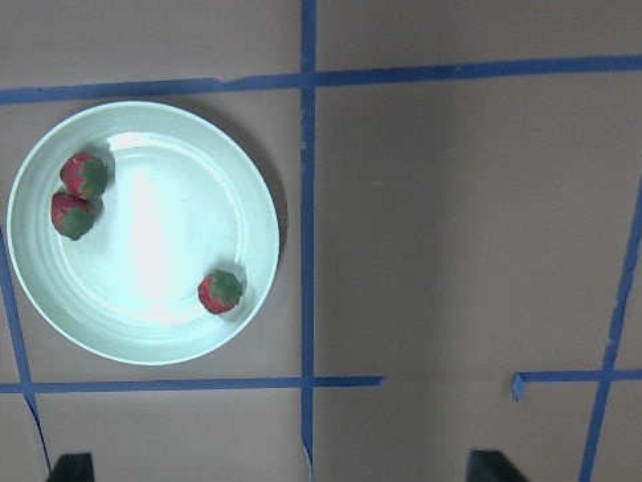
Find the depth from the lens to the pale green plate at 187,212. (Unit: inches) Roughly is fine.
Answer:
18 in
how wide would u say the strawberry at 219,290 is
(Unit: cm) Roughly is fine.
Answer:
3 cm
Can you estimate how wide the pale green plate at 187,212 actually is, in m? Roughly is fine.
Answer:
0.20 m
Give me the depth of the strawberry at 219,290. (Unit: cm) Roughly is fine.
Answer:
45 cm
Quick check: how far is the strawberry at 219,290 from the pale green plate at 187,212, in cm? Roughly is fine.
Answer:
6 cm
